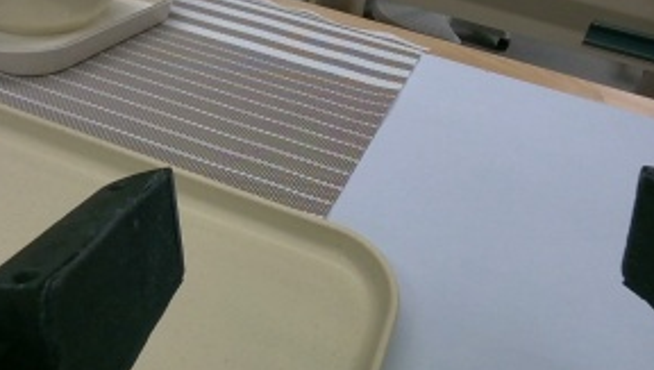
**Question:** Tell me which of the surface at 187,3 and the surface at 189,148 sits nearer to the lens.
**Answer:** the surface at 189,148

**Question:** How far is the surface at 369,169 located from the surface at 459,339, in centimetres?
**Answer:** That's roughly 10.2 cm.

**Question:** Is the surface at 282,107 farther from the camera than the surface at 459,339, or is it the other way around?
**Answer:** My answer is the surface at 282,107.

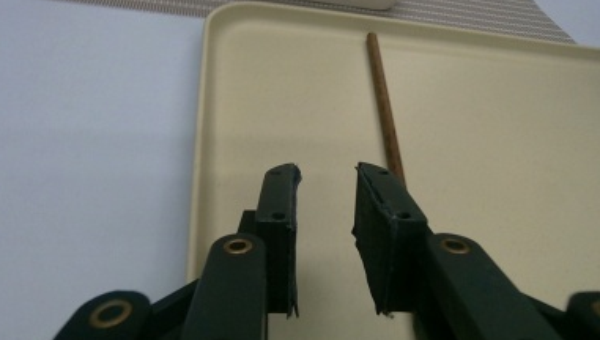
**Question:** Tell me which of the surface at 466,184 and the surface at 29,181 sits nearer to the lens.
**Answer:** the surface at 29,181

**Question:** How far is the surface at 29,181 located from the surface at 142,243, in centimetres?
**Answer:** That's roughly 5.2 cm.

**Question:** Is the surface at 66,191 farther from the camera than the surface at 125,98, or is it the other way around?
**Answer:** My answer is the surface at 125,98.

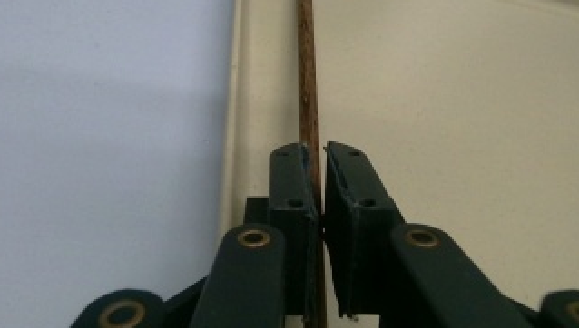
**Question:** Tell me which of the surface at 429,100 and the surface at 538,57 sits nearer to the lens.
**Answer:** the surface at 429,100

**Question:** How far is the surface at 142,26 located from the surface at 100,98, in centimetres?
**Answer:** That's roughly 4.1 cm.

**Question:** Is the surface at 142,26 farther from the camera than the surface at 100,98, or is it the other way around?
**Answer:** My answer is the surface at 142,26.

